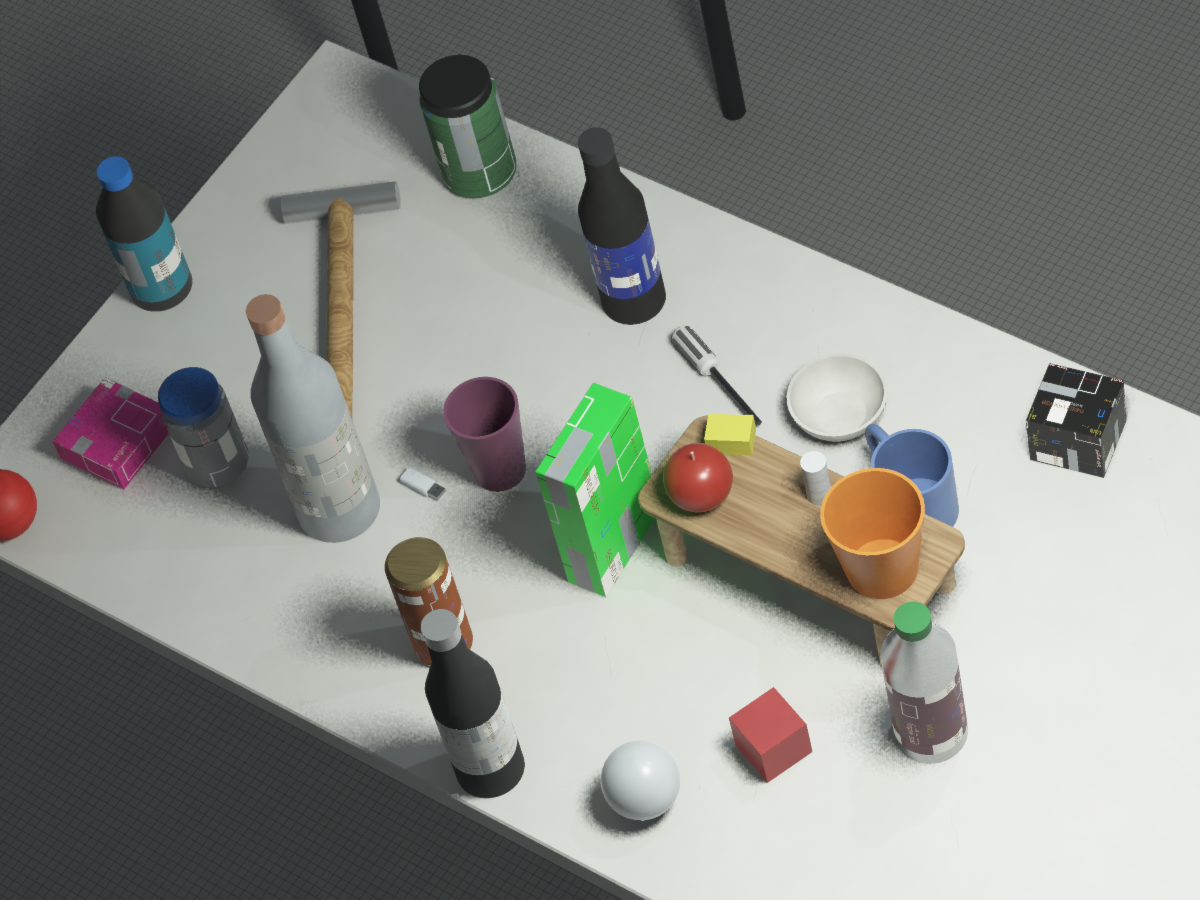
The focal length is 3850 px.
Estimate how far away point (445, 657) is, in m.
3.102
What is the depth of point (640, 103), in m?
4.516
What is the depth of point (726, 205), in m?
4.410
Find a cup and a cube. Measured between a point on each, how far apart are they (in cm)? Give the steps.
Cup: pixel (875, 530), depth ≈ 323.4 cm
Cube: pixel (770, 734), depth ≈ 319.8 cm
Offset across the image ≈ 19.1 cm
Depth offset = 323.4 − 319.8 = 3.6 cm
Distance = √(offset across the image² + depth offset²) = √(19.1² + 3.6²) = 19.4 cm
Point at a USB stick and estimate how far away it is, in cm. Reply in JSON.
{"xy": [422, 483], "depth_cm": 344.5}
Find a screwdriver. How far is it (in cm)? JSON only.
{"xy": [706, 362], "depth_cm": 345.8}
